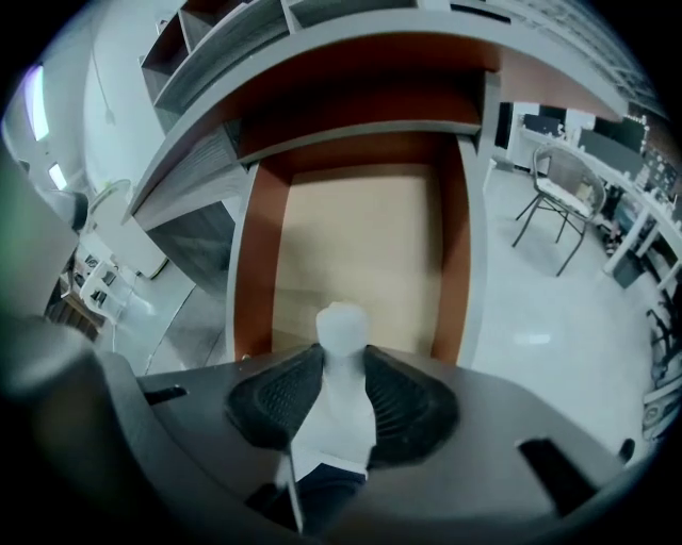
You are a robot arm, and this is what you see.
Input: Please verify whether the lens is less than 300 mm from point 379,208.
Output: yes
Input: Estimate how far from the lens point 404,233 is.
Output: Close to 139 mm.
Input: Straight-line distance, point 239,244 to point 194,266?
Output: Estimated: 694 mm.
